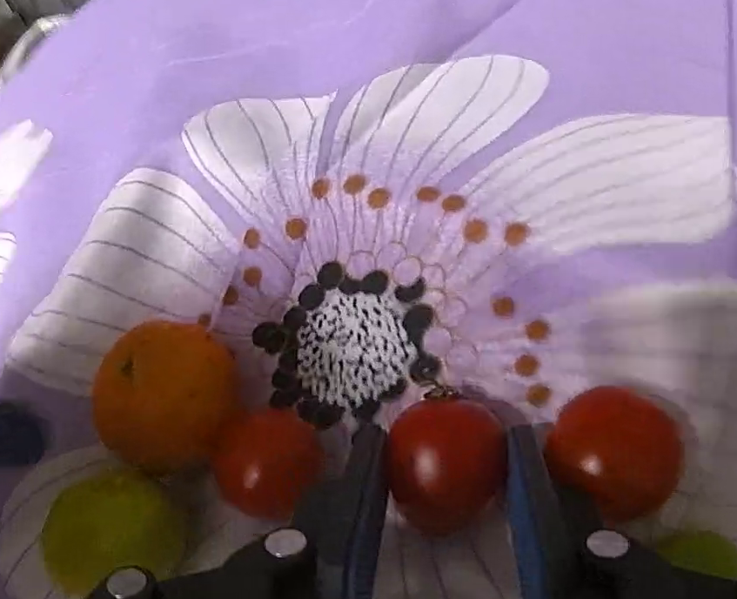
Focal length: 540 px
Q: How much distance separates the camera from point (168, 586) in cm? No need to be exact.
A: Depth: 7 cm.
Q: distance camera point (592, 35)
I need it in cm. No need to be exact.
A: Roughly 19 cm from the viewpoint.
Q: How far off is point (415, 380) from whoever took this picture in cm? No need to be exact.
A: It's about 14 cm away.
